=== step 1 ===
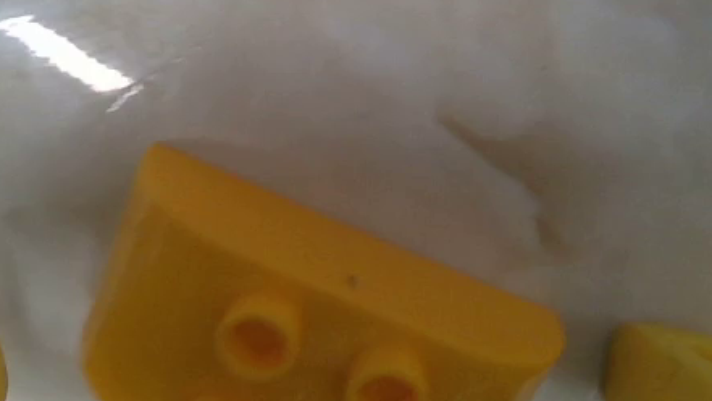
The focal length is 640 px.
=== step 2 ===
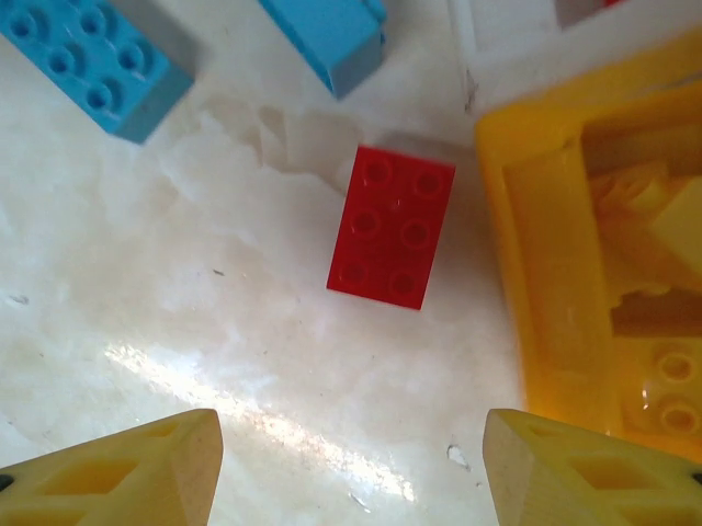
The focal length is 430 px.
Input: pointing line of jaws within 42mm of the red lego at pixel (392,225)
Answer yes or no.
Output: yes
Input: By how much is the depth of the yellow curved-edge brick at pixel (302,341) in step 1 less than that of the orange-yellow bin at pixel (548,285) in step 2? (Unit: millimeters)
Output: 41mm
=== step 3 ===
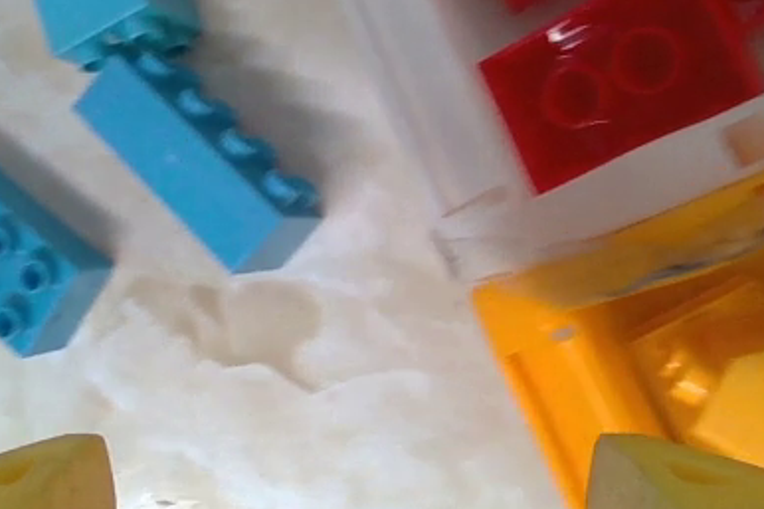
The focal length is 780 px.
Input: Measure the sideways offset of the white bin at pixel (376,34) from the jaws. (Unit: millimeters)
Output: right 7mm
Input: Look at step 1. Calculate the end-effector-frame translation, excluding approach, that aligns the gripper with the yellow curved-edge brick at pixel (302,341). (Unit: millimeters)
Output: left 1mm, up 15mm
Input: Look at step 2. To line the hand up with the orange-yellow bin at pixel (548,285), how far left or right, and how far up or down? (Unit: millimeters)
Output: right 53mm, up 17mm
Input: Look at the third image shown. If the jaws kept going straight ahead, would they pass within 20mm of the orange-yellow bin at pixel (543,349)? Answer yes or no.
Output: no
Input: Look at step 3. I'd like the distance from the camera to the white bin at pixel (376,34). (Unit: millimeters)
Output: roughly 176mm
